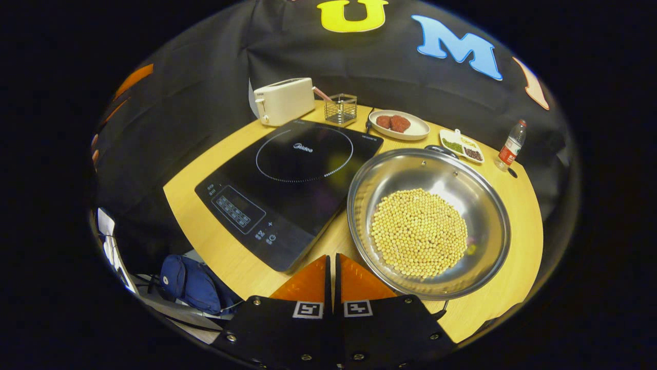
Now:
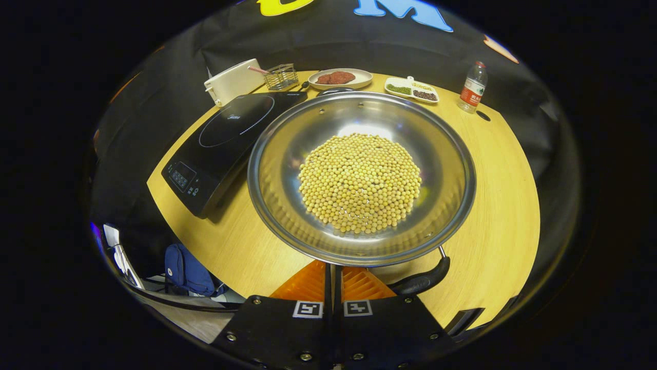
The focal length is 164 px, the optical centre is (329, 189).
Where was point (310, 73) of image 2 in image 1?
[367, 110]
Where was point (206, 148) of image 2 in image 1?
[273, 181]
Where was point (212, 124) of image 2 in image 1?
[269, 148]
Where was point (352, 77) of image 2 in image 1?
[408, 124]
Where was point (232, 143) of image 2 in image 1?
[316, 184]
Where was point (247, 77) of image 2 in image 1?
[301, 97]
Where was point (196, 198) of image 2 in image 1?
[273, 248]
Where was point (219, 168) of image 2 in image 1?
[306, 216]
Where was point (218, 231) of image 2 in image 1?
hidden
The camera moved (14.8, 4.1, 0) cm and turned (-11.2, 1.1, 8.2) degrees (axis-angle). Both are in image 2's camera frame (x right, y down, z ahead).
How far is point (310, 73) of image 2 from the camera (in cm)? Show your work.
In image 1: (367, 110)
Lens distortion: too large to triangulate
Depth ~ 51.3 cm
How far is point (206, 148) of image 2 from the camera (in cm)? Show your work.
In image 1: (273, 181)
Lens distortion: too large to triangulate
Depth ~ 26.1 cm
